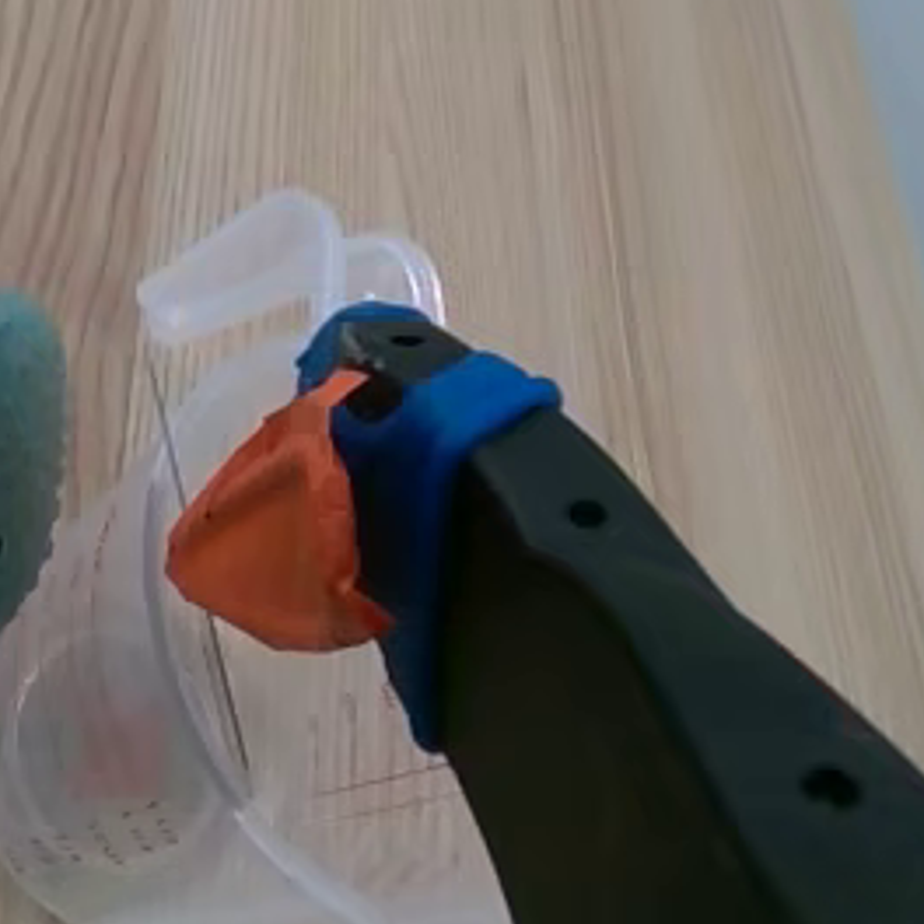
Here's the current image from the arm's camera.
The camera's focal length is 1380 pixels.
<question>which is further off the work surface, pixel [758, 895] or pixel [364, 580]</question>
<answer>pixel [758, 895]</answer>
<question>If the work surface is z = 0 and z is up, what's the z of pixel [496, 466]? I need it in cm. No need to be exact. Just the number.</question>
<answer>18</answer>
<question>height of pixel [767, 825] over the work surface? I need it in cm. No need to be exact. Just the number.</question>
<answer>20</answer>
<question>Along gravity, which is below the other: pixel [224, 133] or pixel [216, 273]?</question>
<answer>pixel [224, 133]</answer>
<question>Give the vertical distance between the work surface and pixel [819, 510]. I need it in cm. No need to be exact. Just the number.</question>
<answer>0</answer>
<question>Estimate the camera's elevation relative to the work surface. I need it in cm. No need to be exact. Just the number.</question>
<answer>24</answer>
